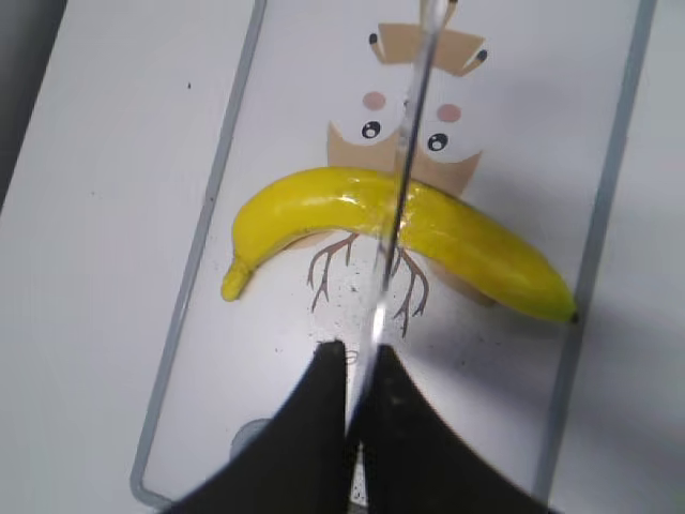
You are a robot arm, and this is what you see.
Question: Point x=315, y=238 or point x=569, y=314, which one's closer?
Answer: point x=569, y=314

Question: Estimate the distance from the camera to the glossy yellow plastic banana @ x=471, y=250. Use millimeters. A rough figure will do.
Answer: 251 millimeters

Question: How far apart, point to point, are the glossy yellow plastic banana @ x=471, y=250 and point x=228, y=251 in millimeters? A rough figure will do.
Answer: 142 millimeters

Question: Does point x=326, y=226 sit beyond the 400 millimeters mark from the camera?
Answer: nope

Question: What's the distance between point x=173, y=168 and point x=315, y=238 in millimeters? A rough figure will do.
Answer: 103 millimeters

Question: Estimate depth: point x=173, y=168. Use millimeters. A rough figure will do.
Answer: 327 millimeters

